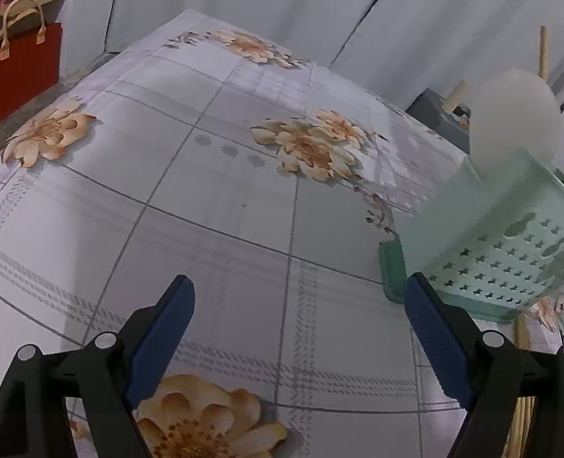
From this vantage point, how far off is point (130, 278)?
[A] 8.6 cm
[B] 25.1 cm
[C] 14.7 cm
[C]
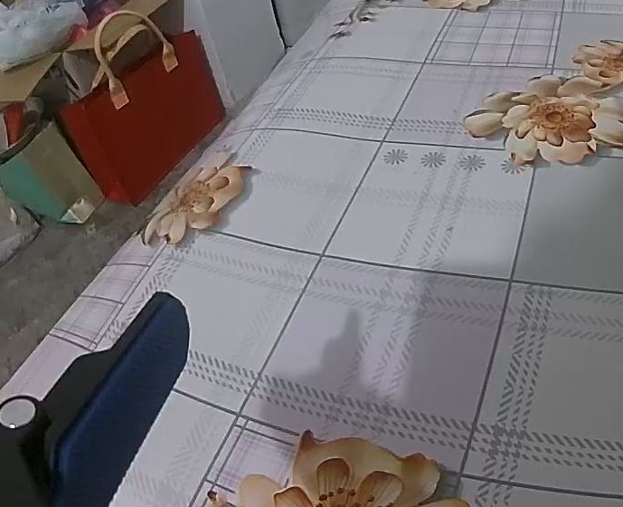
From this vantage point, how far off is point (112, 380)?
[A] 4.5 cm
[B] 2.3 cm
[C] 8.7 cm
[C]
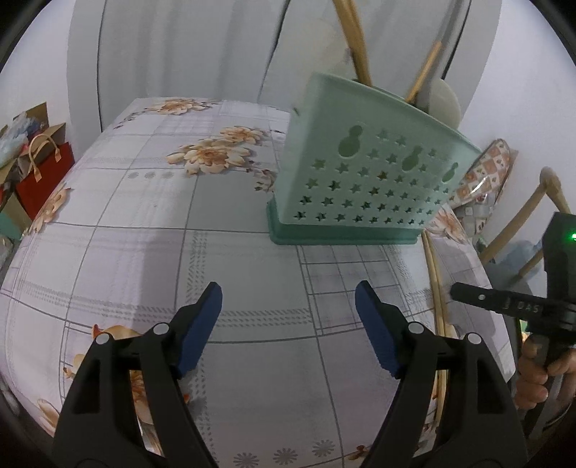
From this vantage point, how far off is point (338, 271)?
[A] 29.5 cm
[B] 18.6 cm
[B]
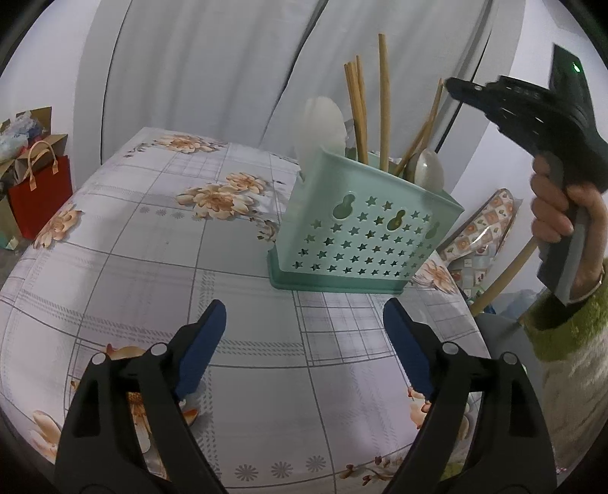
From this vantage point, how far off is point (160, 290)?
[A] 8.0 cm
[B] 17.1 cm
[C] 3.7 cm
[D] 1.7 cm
[B]
